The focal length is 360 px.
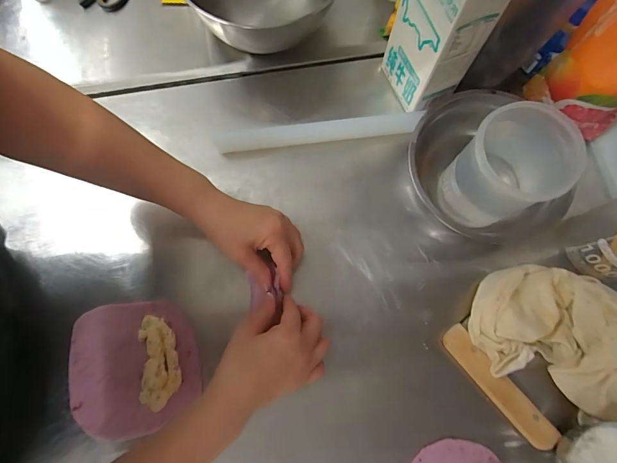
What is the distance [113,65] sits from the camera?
20.16 inches

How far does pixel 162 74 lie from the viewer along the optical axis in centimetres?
50.7

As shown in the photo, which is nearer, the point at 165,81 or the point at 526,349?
the point at 526,349

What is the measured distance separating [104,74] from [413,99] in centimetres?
42.6

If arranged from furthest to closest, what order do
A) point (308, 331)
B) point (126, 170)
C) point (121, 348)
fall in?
point (121, 348) > point (308, 331) > point (126, 170)

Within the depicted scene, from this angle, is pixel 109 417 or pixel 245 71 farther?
pixel 245 71

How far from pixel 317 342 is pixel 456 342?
16.0cm

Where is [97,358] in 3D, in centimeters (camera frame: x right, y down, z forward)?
(-24.2, 14.6, 41.7)

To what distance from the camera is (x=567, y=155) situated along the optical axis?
0.353 meters

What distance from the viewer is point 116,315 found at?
1.389ft

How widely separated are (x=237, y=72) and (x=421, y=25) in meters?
0.252

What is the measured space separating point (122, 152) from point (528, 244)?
501 mm

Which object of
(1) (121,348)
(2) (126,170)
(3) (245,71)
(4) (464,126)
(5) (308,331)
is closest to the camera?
(2) (126,170)

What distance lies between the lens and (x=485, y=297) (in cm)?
40.2

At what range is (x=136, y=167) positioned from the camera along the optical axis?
12.92 inches

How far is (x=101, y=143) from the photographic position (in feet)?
1.028

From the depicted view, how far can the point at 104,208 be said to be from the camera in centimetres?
69.0

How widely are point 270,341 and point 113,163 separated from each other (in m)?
0.214

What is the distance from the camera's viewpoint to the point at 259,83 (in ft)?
1.691

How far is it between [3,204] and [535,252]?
32.77 inches

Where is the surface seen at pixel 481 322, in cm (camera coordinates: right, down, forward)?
(19.0, 10.0, 39.6)

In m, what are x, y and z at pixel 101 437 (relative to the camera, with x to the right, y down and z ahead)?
(-0.224, 0.223, 0.392)
